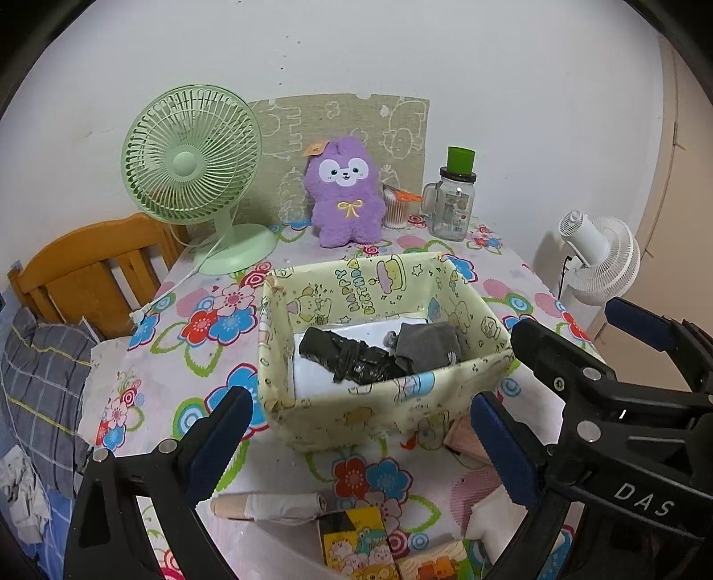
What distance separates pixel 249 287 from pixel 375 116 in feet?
1.382

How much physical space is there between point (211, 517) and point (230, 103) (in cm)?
46.5

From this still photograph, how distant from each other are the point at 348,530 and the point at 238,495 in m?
0.102

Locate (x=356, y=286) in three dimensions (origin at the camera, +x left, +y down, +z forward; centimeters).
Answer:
(0.3, -2.8, 29.3)

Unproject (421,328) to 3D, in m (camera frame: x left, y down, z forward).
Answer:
(-0.060, 0.016, 0.260)

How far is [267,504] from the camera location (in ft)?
0.554

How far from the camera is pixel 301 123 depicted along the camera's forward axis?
446mm

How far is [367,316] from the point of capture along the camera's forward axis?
0.321 m

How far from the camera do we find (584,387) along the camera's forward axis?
60 millimetres

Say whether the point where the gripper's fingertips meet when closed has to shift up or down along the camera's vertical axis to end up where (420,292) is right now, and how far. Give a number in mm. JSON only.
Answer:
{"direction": "up", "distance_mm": 57}

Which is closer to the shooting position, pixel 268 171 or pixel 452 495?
pixel 452 495

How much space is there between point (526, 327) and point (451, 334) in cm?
15.1

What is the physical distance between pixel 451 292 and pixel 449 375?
0.123 meters

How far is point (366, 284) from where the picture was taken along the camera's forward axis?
296 millimetres

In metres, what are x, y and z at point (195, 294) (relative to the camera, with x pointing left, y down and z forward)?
(0.272, -0.029, 0.396)

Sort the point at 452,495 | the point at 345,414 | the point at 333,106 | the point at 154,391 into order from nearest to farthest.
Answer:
the point at 345,414 → the point at 452,495 → the point at 154,391 → the point at 333,106

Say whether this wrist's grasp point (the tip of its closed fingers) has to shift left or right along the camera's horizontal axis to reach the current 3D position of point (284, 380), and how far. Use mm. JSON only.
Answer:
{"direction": "left", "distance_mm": 60}

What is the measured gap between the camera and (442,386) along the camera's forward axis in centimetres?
17.8

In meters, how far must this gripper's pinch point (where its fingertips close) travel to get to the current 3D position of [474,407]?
0.056

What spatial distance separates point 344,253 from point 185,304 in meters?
0.288

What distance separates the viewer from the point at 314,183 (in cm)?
46.0

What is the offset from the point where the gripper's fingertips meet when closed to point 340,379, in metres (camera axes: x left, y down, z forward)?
(0.018, 0.029, 0.126)

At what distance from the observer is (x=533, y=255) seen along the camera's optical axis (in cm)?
75.9

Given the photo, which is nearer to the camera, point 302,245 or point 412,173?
point 302,245

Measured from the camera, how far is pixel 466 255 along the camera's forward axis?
0.482 m

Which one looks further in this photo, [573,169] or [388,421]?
[573,169]

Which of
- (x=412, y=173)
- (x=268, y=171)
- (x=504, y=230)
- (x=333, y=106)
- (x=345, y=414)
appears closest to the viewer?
(x=345, y=414)
